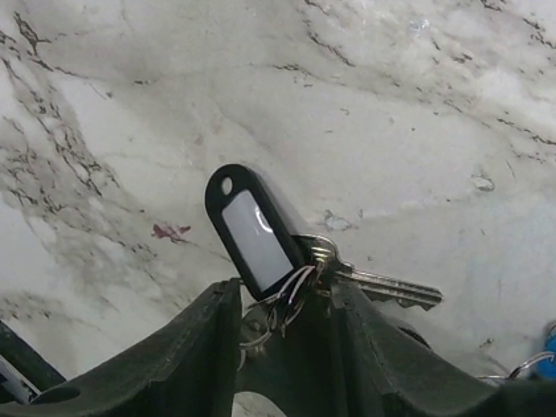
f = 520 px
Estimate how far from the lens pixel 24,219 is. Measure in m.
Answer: Approx. 0.20 meters
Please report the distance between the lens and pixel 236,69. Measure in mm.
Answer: Approx. 167 millimeters
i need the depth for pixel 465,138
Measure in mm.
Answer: Approx. 147 millimeters
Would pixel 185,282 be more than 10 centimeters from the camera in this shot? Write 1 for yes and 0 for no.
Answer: 1
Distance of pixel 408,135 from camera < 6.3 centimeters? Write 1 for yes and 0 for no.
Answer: 0
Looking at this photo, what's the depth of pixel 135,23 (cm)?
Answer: Approx. 18 centimeters
